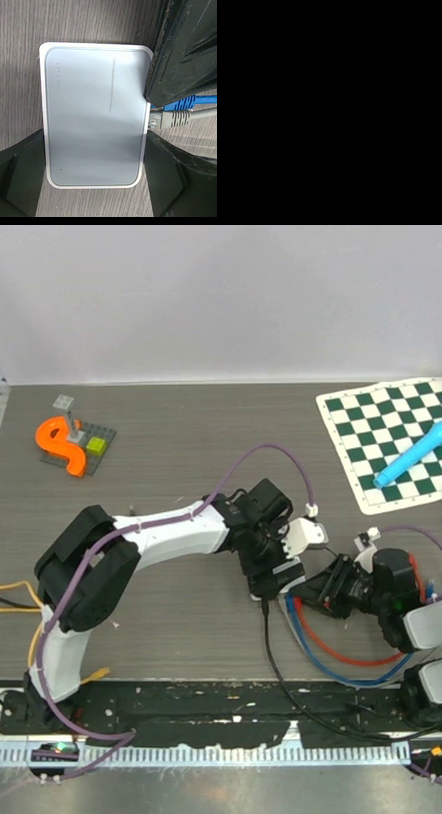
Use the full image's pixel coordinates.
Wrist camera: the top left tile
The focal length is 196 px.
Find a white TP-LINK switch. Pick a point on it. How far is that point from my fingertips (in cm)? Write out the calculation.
Where the fingertips would meet: pixel (93, 133), depth ≈ 14.9 cm
White TP-LINK switch: pixel (93, 113), depth ≈ 12.5 cm
Forward = object depth - fingertip depth = 12.5 - 14.9 = -2.4 cm
Right of the fingertips ≈ 0.1 cm
Down from the fingertips ≈ -1.5 cm
Straight-line distance = √(forward² + right² + down²) = √((-2.4)² + 0.1² + (-1.5)²) = 2.8 cm
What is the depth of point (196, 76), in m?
0.105
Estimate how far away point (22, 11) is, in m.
0.124
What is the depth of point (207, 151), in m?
0.177
